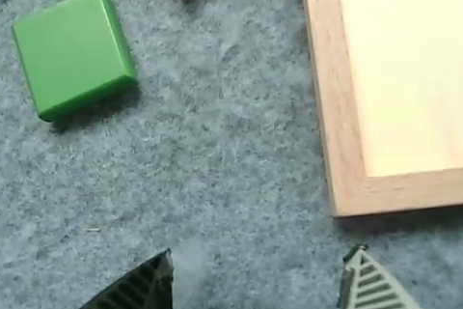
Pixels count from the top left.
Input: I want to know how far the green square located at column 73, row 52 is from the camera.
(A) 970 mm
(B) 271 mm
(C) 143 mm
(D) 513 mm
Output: C
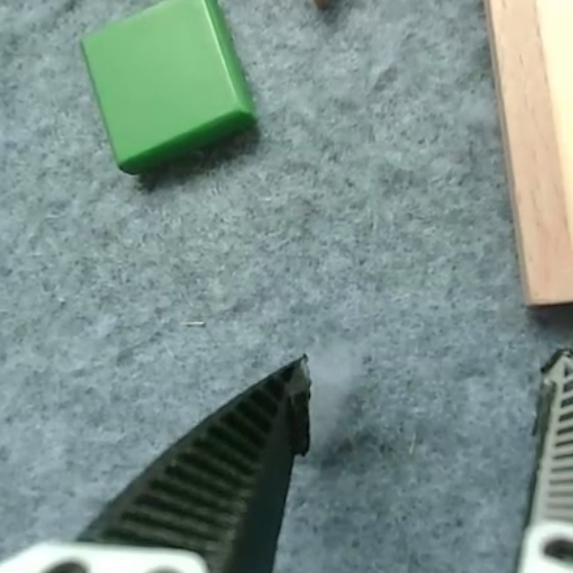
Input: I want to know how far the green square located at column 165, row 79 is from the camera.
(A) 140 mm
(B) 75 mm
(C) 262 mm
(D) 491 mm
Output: A
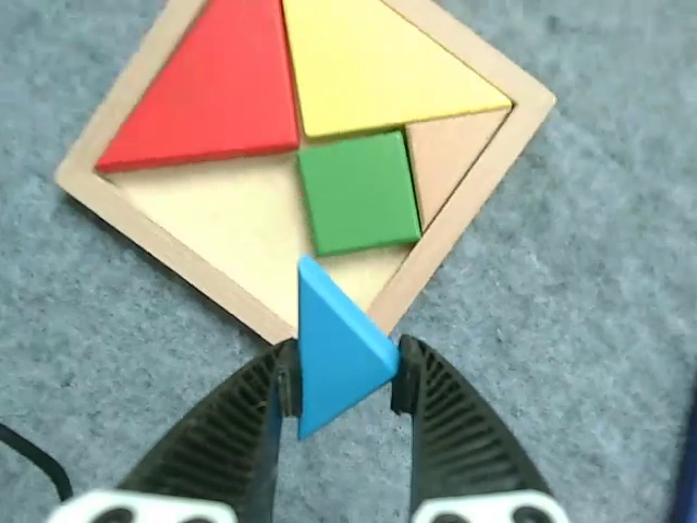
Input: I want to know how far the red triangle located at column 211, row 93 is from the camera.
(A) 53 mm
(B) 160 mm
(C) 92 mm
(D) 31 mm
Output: B
